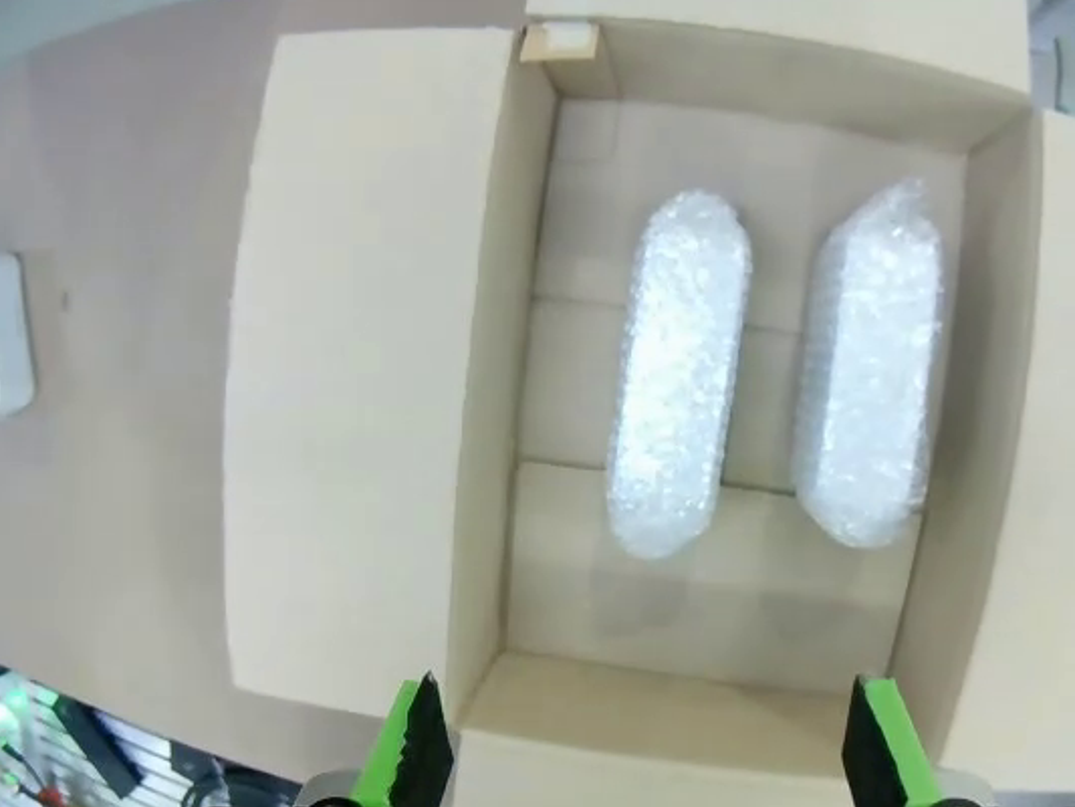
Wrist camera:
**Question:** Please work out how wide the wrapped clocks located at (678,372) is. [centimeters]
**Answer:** About 5.5 centimeters

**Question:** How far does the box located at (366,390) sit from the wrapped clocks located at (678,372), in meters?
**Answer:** About 0.144 meters

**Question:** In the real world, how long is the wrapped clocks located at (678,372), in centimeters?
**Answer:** About 18.1 centimeters

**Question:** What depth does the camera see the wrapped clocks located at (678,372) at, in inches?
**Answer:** About 13.2 inches

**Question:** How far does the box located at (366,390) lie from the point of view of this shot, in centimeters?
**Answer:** About 32.0 centimeters

